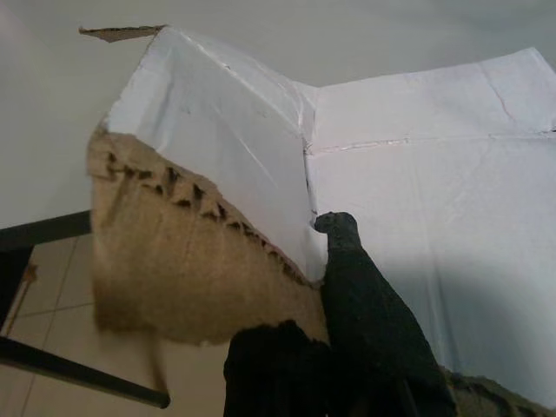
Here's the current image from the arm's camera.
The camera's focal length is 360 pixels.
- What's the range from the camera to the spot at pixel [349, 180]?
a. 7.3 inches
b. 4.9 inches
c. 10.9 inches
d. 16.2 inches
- b
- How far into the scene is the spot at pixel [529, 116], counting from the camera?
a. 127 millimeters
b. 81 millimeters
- a
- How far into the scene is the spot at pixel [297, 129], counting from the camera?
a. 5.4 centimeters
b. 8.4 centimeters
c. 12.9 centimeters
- c
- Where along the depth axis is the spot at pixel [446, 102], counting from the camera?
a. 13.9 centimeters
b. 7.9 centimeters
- a
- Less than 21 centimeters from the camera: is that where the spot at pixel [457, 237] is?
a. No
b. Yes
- b
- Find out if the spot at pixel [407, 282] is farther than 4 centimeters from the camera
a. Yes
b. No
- a
